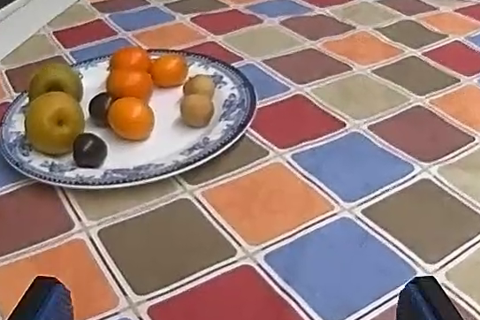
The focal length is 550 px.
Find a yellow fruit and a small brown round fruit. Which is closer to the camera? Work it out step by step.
Yellow fruit: pixel (51, 118), depth ~ 38.9 cm
Small brown round fruit: pixel (199, 110), depth ~ 42.9 cm
Depths: 38.9 < 42.9
Closer to the camera: yellow fruit
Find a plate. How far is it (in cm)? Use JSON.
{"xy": [174, 146], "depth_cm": 41.5}
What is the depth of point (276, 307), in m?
0.286
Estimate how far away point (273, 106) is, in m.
0.466
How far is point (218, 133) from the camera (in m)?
0.411
